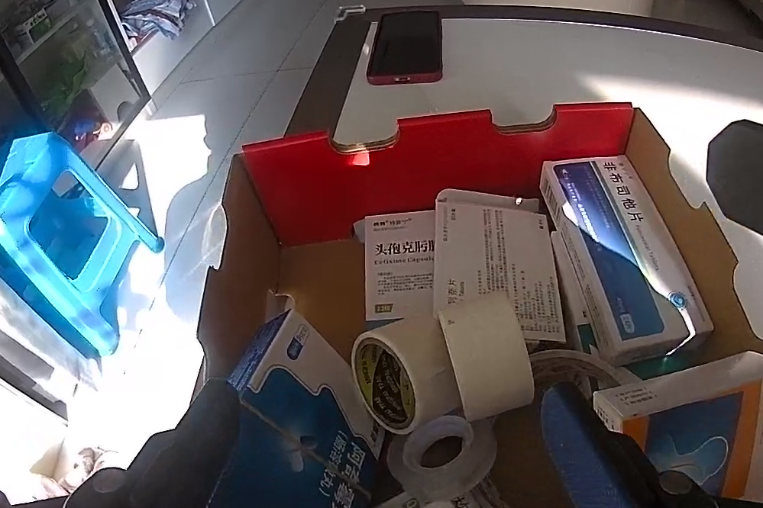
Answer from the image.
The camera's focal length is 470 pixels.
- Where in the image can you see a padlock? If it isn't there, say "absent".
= absent
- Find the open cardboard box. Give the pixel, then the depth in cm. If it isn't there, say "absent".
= 436,167, 26.5 cm
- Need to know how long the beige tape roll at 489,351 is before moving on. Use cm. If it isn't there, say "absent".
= 4.9
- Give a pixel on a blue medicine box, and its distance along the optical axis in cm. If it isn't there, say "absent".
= 283,495, 14.9 cm
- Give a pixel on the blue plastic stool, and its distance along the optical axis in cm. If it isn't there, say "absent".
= 53,229, 91.7 cm
